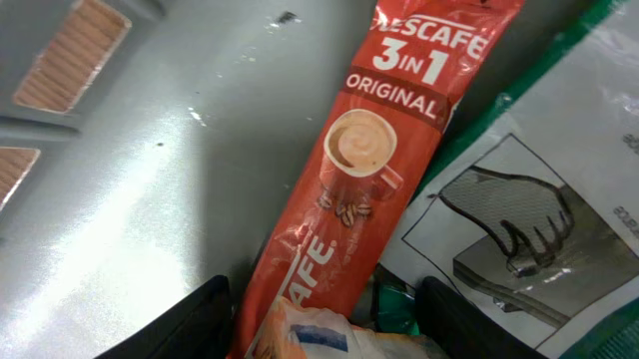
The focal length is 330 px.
Q1. Distance of the spot at (94, 174) from the lens? I need it in centimeters.
A1. ~9.7 cm

Q2. How far does the camera sit from the spot at (104, 266)? I need it in centimeters.
A2. ~10.0 cm

Q3. How far away from the viewer does the spot at (569, 329) sit? I need it in centimeters.
A3. ~8.4 cm

Q4. How far is the spot at (174, 209) from me, looking through this camera? I need it in centimeters.
A4. ~9.7 cm

Q5. In this picture, how far from the camera is the spot at (414, 299)? I need it in centimeters.
A5. ~9.0 cm

